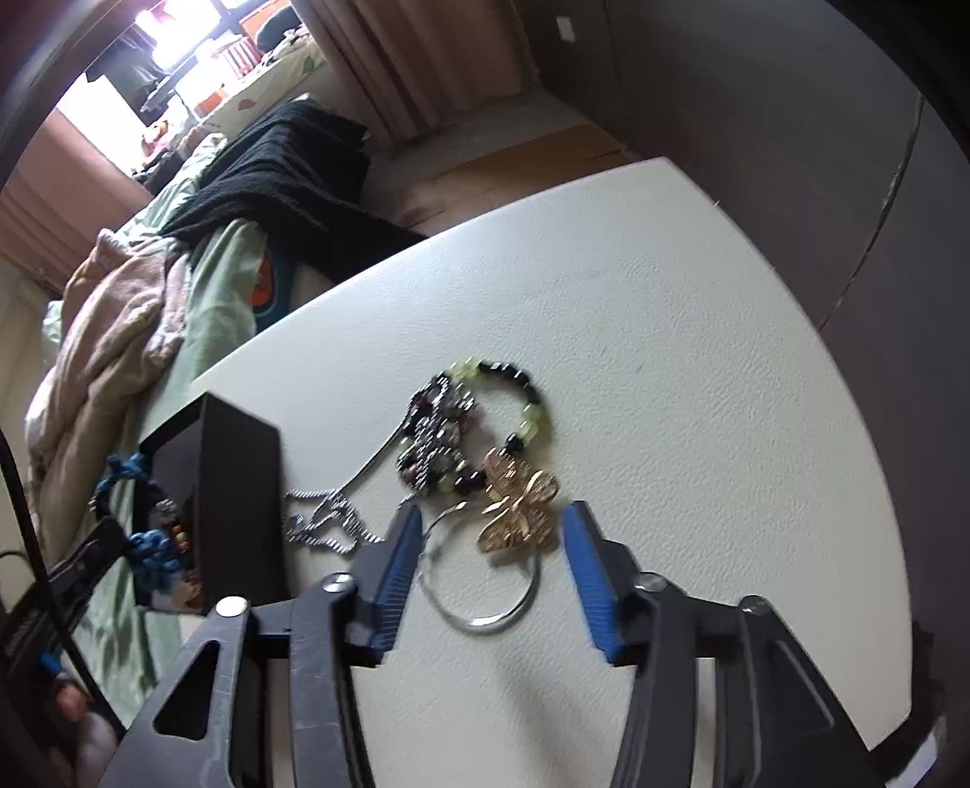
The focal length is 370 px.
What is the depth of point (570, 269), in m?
0.176
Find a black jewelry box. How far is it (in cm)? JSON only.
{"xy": [213, 458], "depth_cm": 14.7}
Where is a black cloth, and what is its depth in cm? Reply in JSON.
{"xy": [294, 171], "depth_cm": 57.8}
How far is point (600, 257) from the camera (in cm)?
17.3
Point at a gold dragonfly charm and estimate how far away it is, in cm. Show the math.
Location: (520, 491)
Edge pixels: (515, 547), (522, 459)
Span in pixels = √((522 - 515)² + (547 - 459)²) = 88 px
Actual span ≈ 3.5 cm
Depth = focal length · actual span / span in pixels = 370 · 3.5 / 88 = 14.7 cm
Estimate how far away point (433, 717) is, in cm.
12.0
